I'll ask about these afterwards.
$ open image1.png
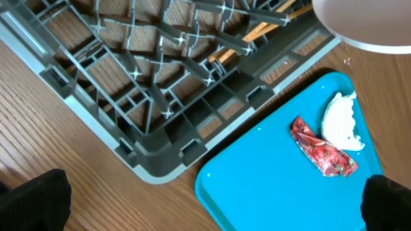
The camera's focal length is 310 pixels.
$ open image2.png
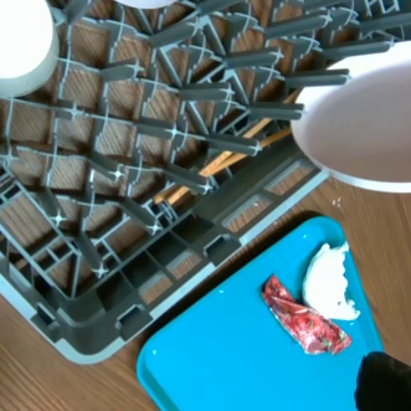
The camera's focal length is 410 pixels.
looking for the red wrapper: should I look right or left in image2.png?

Right

